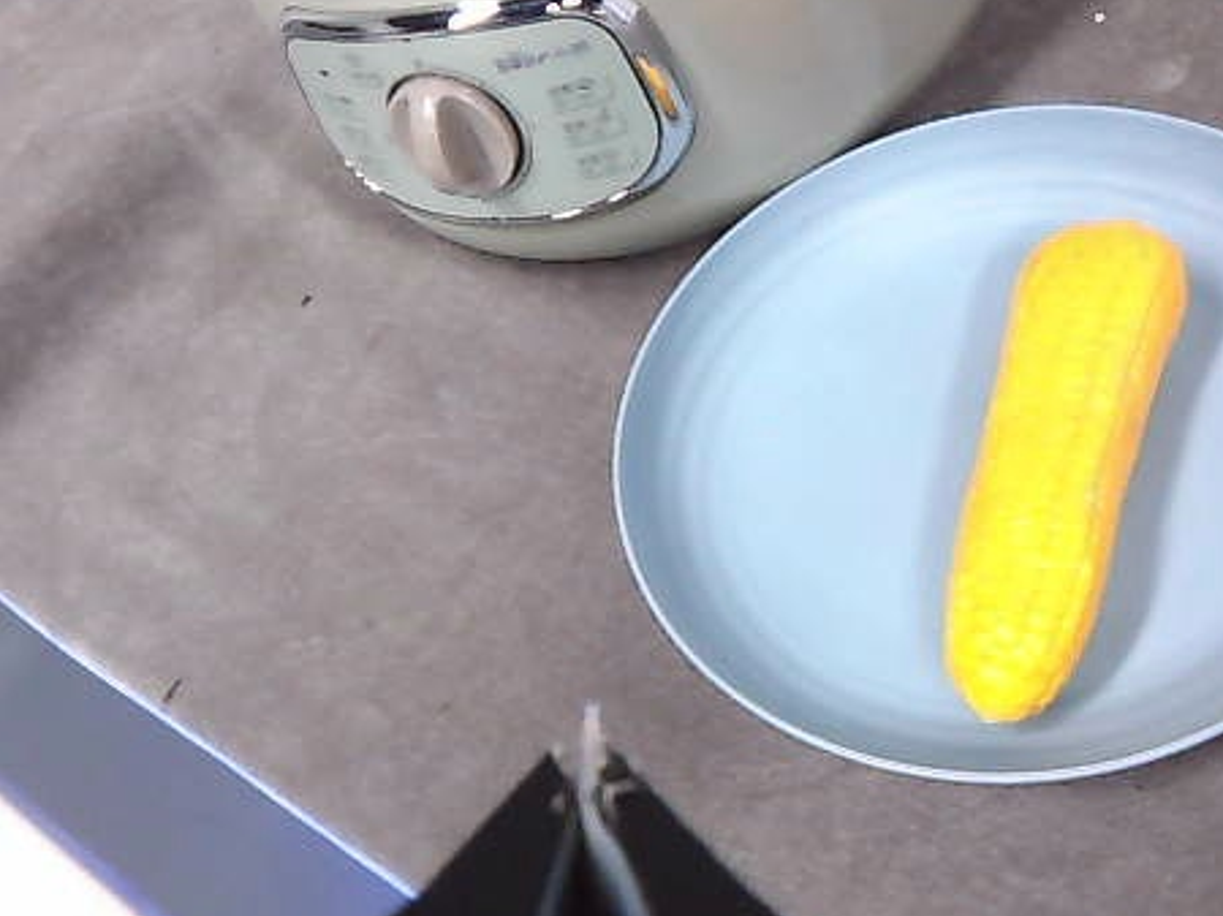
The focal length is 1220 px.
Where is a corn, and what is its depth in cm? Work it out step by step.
Pixel: (1096, 303)
Endpoints: (981, 712), (1121, 221)
Apparent size = sqrt((1121 - 981)**2 + (712 - 221)**2) = 511 px
True size ~ 13.0 cm
Distance from the camera = focal length * true size / apparent size = 1220 * 13.0 / 511 = 31.0 cm
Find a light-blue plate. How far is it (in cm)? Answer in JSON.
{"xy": [800, 422], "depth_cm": 35.8}
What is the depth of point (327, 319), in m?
0.457
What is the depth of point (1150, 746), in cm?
26.5
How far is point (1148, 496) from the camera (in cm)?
31.2
